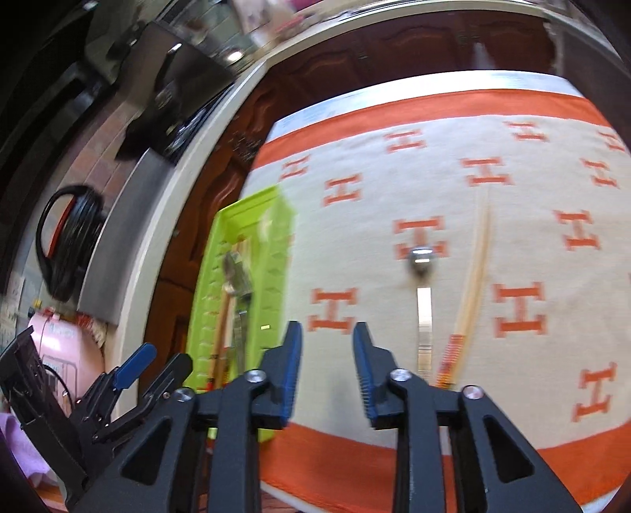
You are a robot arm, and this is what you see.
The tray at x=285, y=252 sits 28.6 cm from the camera.
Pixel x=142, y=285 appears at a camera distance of 32.0 cm.
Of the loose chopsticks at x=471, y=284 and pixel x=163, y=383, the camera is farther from the loose chopsticks at x=471, y=284.
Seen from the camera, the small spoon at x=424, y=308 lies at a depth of 19.4 cm.
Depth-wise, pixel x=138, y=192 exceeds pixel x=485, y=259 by 17.6 cm.
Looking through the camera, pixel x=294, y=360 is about 9.0 cm away.
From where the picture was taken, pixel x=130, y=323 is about 29.1 cm away.
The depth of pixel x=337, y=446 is 17.8 cm.
